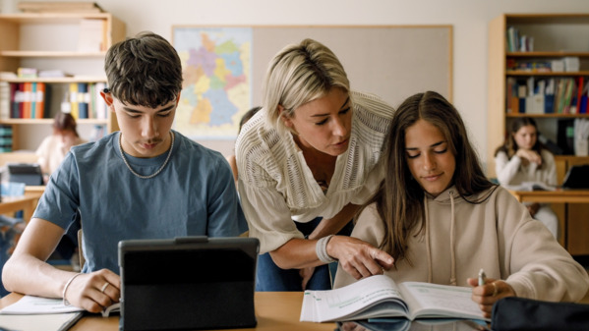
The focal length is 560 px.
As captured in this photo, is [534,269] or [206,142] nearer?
[534,269]

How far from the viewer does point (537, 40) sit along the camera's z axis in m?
5.08

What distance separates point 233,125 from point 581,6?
336 centimetres

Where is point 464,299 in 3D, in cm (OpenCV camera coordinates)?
(34, 27, 113)

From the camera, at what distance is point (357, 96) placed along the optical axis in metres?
1.76

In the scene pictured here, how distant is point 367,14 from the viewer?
5.07 m

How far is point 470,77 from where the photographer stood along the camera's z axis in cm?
508

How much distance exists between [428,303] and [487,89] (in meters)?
4.43

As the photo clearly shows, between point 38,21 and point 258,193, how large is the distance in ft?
14.1

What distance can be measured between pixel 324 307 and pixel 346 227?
2.86ft

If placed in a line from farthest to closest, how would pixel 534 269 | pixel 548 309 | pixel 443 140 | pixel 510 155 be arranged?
pixel 510 155, pixel 443 140, pixel 534 269, pixel 548 309

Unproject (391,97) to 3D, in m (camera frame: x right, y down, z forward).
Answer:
(0.88, -0.61, 5.06)

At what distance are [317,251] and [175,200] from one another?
0.41 metres

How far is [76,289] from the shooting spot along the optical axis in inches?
43.7

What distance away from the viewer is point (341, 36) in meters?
5.04

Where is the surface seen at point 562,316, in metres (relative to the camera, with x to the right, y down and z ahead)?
(0.46, 0.26, 0.95)

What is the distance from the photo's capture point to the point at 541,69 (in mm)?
4812

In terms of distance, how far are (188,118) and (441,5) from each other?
2.52m

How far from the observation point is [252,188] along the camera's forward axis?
1681 millimetres

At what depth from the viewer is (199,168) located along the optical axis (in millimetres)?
1439

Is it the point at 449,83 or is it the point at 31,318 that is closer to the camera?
the point at 31,318

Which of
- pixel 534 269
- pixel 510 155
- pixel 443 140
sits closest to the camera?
pixel 534 269

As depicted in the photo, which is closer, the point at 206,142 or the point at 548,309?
the point at 548,309
